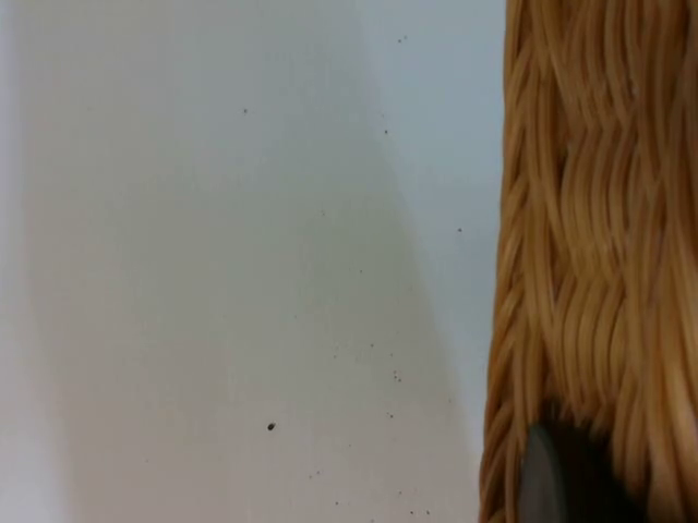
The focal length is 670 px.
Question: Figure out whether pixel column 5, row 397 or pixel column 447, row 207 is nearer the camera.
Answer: Pixel column 5, row 397.

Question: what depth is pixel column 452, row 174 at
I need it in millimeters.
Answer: Approximately 278 mm.

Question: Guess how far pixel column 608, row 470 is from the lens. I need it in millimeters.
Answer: Approximately 95 mm.

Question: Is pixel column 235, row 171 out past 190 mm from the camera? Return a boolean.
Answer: True

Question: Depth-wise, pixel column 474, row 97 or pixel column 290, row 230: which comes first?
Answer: Pixel column 290, row 230.

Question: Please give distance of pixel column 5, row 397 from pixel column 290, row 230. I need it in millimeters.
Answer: Approximately 107 mm.

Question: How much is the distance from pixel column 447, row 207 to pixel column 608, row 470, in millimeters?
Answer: Approximately 188 mm.

